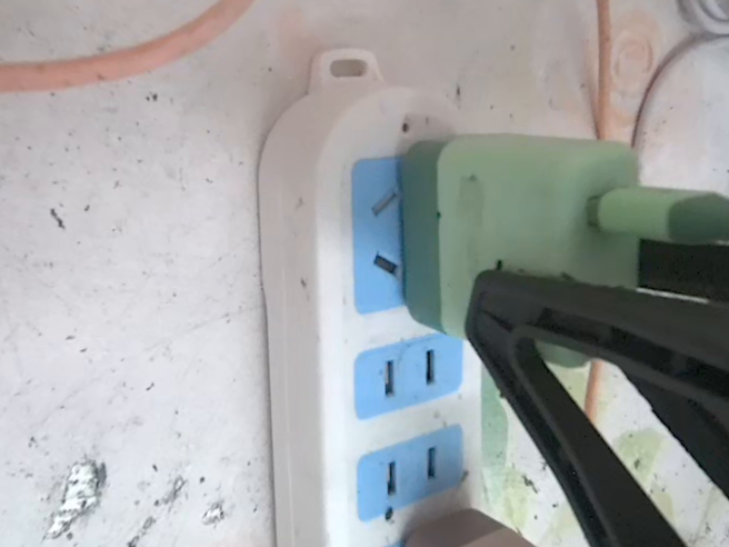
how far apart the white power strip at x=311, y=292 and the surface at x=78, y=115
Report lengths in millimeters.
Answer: 63 millimeters
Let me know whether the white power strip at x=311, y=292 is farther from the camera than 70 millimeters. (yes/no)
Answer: yes
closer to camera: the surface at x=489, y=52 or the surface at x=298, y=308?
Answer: the surface at x=298, y=308
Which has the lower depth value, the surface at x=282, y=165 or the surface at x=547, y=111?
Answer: the surface at x=282, y=165
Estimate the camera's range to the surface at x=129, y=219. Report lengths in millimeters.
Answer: 168 millimeters
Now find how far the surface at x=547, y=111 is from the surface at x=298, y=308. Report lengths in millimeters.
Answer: 114 millimeters
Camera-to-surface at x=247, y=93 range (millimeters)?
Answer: 181 millimeters
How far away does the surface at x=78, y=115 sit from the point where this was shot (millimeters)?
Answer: 158 millimeters
